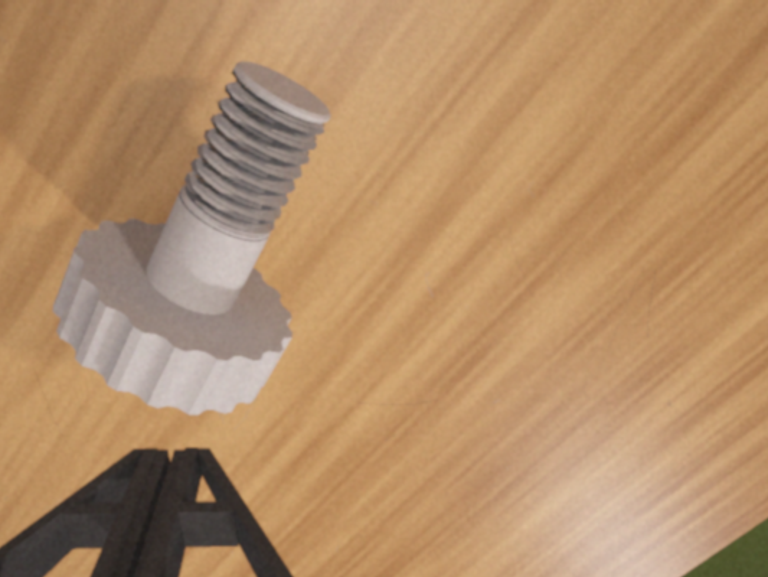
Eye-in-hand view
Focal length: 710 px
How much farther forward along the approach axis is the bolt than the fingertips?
Something like 4.7 cm.
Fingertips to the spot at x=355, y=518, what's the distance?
Around 12.4 cm, I'd say.
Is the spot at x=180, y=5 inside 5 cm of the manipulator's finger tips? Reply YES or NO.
NO
